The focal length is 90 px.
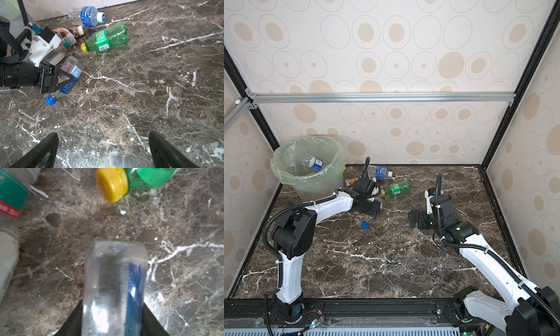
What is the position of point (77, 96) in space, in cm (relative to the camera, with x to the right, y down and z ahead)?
(-11.7, 4.0, 30.8)

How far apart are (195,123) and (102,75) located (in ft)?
0.836

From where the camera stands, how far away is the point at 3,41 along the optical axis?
0.453 ft

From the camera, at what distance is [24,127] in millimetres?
317

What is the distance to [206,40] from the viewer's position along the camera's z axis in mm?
276

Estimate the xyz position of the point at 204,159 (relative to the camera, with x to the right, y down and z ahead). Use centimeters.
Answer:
(18.0, 13.9, 20.3)

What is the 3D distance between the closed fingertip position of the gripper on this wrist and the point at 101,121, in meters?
0.180

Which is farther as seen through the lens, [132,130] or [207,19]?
[207,19]

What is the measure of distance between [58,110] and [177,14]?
1.617 feet

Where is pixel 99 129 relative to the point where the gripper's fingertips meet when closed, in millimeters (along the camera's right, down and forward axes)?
(-26, 69, 167)

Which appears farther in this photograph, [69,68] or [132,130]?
[69,68]

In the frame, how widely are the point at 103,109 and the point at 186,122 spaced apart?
198 millimetres

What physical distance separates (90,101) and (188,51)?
307mm

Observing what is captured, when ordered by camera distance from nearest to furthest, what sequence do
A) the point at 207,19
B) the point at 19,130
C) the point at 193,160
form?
the point at 193,160, the point at 207,19, the point at 19,130

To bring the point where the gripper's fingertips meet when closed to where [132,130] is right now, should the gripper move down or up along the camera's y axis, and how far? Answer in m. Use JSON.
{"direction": "down", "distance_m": 0.061}

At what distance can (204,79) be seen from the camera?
247mm

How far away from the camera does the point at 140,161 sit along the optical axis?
22.2 cm

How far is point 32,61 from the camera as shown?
0.680 feet

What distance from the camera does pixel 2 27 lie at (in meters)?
0.126

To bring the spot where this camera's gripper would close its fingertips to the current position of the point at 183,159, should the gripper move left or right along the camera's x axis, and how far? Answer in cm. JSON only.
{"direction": "right", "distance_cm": 5.6}

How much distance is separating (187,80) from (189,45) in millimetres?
101

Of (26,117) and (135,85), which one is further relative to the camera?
(26,117)

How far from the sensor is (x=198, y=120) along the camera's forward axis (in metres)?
0.225

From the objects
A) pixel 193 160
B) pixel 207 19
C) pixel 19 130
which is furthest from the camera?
pixel 19 130

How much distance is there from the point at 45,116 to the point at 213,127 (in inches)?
17.95

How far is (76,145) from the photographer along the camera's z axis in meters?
0.261

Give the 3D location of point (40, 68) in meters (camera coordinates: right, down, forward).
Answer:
(-0.168, -0.035, 0.204)
